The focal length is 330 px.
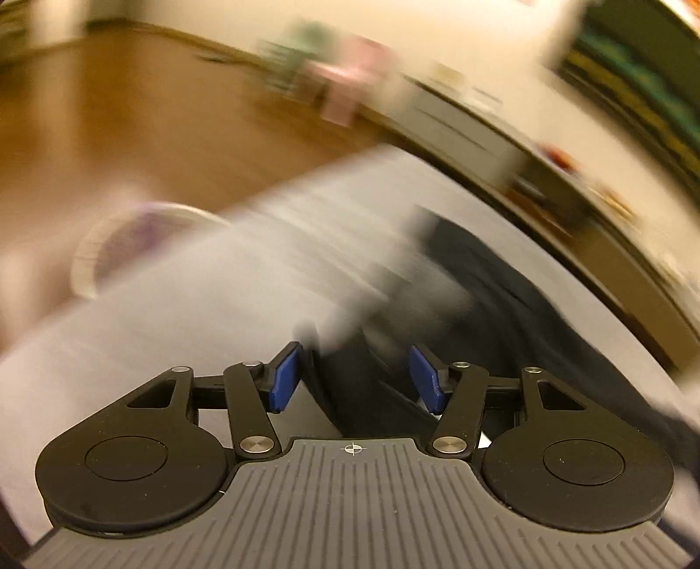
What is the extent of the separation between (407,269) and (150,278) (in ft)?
0.82

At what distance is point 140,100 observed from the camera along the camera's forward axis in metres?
1.34

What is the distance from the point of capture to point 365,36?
1.72 metres

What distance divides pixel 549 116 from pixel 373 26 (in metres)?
1.22

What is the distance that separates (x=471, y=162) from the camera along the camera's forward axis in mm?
1467

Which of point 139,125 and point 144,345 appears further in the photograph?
point 139,125

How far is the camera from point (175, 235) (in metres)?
0.53

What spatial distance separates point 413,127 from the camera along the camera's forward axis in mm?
1545

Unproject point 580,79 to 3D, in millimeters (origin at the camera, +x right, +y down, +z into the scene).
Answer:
(1102, -969, 1126)

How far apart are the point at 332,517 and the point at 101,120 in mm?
1861

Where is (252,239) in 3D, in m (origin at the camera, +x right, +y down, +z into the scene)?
(-0.099, -0.032, 0.293)

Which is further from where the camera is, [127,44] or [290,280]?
[127,44]

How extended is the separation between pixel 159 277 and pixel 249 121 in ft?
5.14

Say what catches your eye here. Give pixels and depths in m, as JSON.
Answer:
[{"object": "wicker basket", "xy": [131, 245], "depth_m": 0.487}]

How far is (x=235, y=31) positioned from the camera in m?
2.19

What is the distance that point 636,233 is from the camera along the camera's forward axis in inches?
52.80

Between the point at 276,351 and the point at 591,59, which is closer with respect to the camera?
the point at 276,351

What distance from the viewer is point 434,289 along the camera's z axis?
0.33 metres
